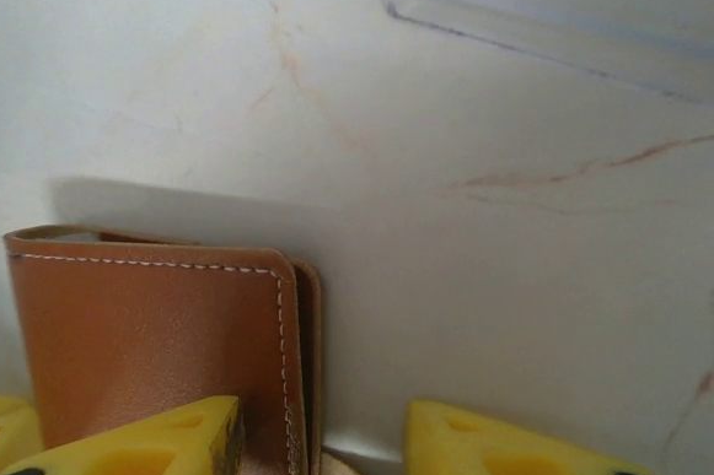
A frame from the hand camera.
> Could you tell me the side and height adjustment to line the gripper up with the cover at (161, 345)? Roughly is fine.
3 centimeters to the left / 1 centimeter up
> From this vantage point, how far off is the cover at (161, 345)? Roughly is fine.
approximately 10 centimeters
